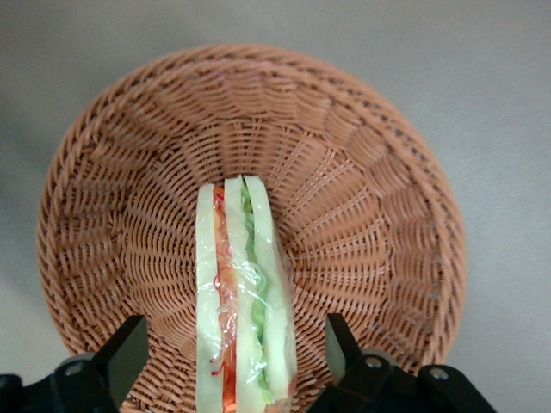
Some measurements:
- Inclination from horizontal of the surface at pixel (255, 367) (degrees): 41
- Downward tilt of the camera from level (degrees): 75
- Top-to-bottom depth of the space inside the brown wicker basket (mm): 45
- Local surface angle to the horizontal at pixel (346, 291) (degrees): 4
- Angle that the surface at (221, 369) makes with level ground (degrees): 31
